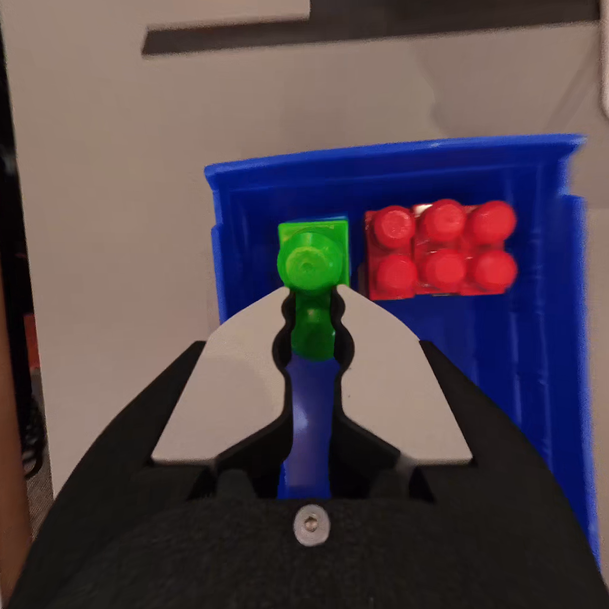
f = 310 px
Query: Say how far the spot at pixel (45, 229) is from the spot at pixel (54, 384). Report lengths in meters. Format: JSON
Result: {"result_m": 0.142}
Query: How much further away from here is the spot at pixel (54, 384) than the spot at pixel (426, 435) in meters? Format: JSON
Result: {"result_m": 0.227}
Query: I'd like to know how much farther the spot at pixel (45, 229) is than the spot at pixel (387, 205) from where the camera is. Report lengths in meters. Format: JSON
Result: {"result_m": 0.054}
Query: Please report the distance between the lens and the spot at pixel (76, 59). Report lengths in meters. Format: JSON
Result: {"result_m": 0.285}
